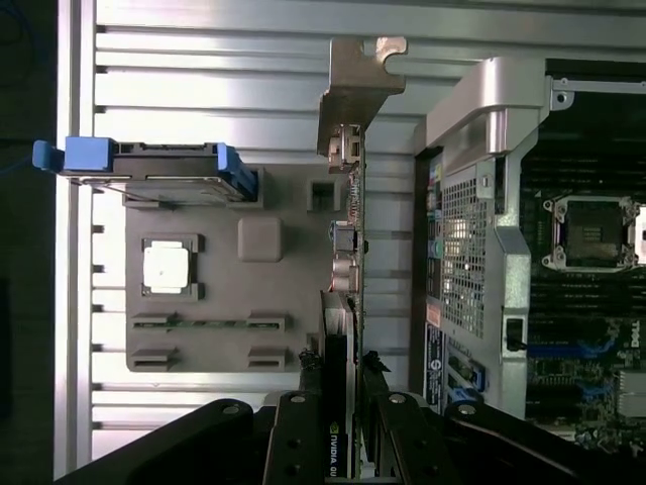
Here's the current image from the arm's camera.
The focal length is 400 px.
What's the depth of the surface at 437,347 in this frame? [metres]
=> roughly 0.391 meters
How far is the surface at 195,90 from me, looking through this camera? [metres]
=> roughly 0.400 meters
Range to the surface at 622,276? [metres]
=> roughly 0.392 meters
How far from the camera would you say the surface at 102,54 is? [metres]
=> roughly 0.398 meters
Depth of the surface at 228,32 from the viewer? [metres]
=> roughly 0.400 meters
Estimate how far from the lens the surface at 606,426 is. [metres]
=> roughly 0.397 meters
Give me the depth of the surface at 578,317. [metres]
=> roughly 0.392 meters
